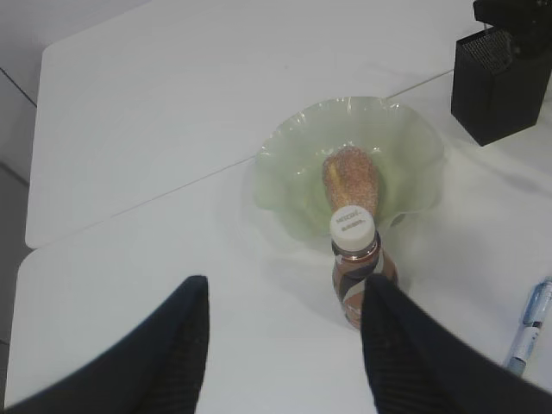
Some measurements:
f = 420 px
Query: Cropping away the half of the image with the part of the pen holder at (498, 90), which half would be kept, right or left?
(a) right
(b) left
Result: b
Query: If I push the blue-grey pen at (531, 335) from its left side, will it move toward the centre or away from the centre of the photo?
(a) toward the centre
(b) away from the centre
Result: b
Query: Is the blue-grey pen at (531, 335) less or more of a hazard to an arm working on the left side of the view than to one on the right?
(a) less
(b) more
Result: a
